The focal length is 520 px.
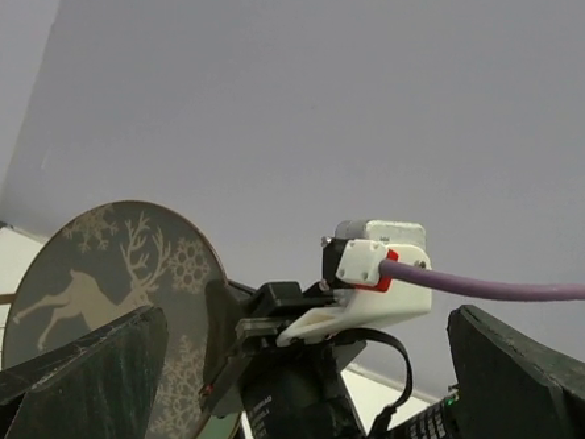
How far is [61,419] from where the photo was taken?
0.300 ft

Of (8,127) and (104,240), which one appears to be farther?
(8,127)

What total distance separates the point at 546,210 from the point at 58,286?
2.274 ft

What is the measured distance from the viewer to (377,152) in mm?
750

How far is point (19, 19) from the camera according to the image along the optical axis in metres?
0.589

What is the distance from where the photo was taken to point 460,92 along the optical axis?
71.4cm

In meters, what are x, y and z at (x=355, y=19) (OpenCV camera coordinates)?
(0.081, -0.256, 0.676)

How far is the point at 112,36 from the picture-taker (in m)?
0.690

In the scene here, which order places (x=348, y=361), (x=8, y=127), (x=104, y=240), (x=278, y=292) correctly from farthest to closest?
(x=8, y=127) > (x=104, y=240) > (x=348, y=361) > (x=278, y=292)

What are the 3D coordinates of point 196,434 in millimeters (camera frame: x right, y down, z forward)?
(-63, 143, 337)

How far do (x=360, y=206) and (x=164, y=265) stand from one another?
451 mm

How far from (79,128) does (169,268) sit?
1.449 ft

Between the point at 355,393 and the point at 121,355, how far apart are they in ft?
2.470

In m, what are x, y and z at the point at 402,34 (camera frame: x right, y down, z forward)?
(0.145, -0.241, 0.684)

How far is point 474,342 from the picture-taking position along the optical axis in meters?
0.124

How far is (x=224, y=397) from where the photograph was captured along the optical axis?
27.3 cm

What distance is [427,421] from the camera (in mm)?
208

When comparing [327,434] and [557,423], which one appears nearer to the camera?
[557,423]

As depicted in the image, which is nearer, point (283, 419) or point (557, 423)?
point (557, 423)

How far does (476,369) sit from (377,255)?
9.1 cm

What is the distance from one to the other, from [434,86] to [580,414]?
689mm

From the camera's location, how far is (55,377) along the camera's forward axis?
93 mm

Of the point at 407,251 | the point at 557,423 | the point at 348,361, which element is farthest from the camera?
the point at 348,361
